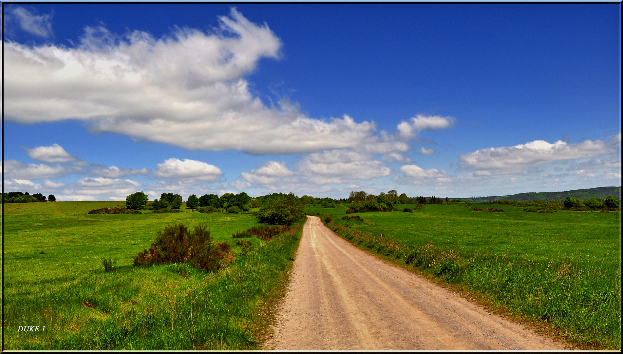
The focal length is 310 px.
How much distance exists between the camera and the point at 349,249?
3269 cm

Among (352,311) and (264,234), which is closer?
(352,311)

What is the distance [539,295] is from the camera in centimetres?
1033

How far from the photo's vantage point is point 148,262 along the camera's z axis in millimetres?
21328

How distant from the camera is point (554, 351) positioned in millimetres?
6984

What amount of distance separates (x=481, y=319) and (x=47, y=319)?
1416 cm

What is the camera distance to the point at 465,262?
54.0ft

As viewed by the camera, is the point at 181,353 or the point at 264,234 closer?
the point at 181,353

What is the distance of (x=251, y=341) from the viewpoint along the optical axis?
25.9 feet

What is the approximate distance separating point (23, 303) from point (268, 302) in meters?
9.82

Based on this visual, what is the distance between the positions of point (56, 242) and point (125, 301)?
37371mm

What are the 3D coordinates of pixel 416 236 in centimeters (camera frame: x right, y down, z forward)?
(1693, 962, 5025)

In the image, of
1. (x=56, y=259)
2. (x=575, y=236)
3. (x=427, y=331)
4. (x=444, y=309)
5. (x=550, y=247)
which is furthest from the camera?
(x=575, y=236)

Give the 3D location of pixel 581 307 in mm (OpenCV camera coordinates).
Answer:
(7919, 3842, 9117)

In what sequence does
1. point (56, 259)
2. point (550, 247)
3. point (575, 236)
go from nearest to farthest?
point (56, 259)
point (550, 247)
point (575, 236)

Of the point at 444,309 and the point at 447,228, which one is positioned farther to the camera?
the point at 447,228

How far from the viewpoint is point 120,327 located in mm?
8586

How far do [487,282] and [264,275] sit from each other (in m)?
10.5

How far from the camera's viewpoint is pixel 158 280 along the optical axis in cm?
1728

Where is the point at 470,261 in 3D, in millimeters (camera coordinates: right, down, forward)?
(8964, 4726, 17469)

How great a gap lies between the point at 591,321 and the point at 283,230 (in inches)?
2175

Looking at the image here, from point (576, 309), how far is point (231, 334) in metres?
9.73

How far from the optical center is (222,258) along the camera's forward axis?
23.6m
